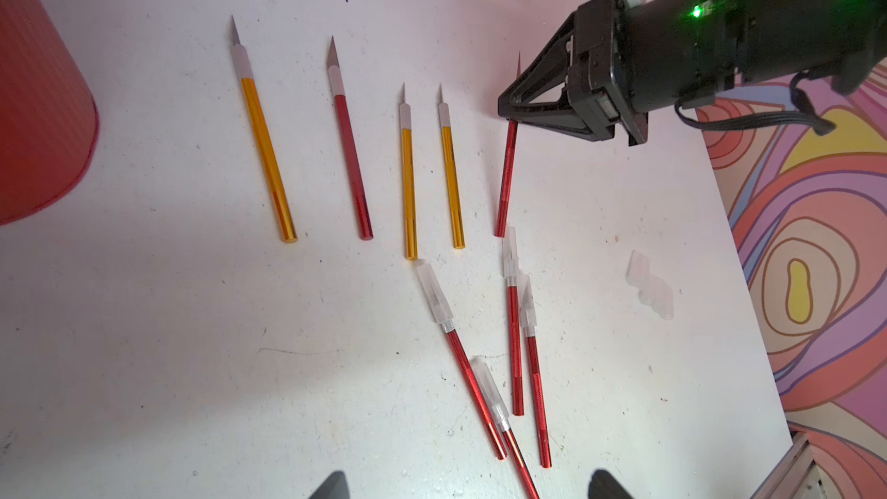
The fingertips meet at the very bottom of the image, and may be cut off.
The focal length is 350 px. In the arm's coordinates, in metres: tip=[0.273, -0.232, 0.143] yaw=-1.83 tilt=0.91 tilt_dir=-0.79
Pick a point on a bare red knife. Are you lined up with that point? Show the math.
Bare red knife: at (506, 178)
Spot straight below the gripper: (346, 446)
Offset right in the picture: about 0.112 m
Offset up in the picture: about 0.197 m
Picture right, in the arm's axes = (cos(yaw), sin(yaw)) = (cos(-1.83), sin(-1.83)) = (-0.256, -0.967)
Picture up, in the arm's axes = (-sin(yaw), cos(yaw)) = (0.967, -0.256)
Move = offset right * picture right + offset up * picture up = 0.112 * (-0.256, -0.967) + 0.197 * (0.967, -0.256) = (0.162, -0.159) m
New position = tip + move = (0.273, -0.232) + (0.162, -0.159) = (0.435, -0.391) m
Length of the move = sqrt(0.162^2 + (-0.159)^2) = 0.227 m
Lined up (within 0.02 m)? 0.227 >= 0.02, so no
